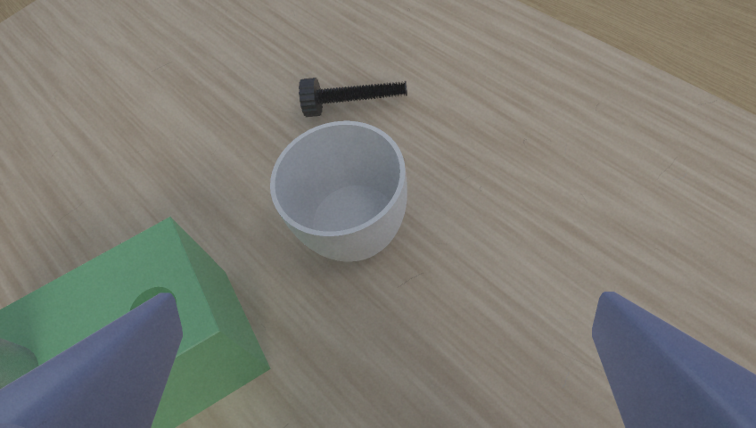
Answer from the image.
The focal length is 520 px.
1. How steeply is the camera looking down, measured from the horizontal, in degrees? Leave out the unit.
60
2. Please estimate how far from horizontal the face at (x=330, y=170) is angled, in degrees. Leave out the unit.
76
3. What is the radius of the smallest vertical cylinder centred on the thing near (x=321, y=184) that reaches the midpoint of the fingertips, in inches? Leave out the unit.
4
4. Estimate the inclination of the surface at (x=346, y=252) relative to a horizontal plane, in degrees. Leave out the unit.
83
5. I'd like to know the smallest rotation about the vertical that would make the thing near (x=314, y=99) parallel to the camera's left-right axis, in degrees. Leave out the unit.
0
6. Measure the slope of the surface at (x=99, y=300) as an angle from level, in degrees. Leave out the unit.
0
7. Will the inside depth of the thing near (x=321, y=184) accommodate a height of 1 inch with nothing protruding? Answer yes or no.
yes
